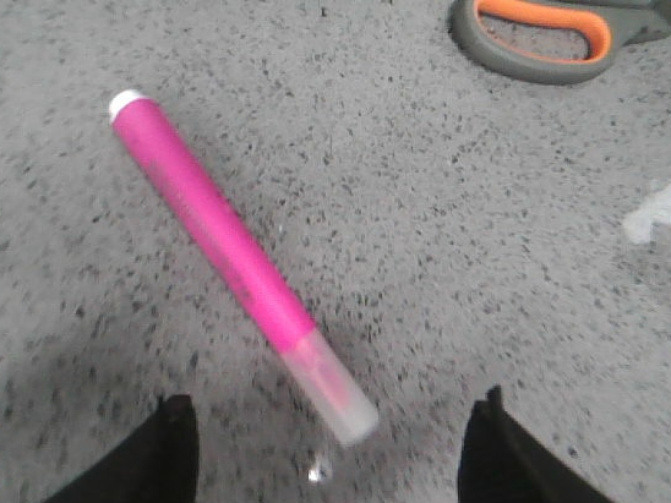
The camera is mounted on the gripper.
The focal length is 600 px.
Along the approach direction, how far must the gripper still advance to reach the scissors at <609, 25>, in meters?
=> About 0.164 meters along the axis.
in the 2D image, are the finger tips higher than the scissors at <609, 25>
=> No.
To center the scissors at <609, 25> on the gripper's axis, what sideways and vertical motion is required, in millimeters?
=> It's 112 millimeters right and 78 millimeters up.
